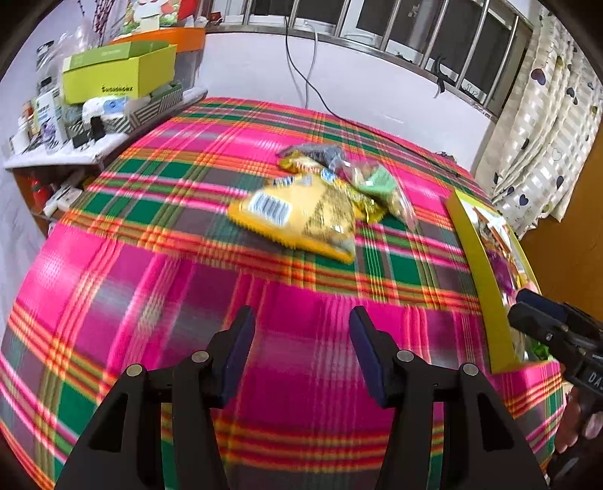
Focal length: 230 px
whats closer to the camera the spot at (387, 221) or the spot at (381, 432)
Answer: the spot at (381, 432)
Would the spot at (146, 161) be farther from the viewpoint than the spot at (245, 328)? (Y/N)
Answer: Y
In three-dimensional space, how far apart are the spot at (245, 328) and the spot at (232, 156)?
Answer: about 10 inches
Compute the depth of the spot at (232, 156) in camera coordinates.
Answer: about 11 inches
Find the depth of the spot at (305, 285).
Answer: about 7 inches
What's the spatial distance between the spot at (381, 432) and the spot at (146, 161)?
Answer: about 15 inches
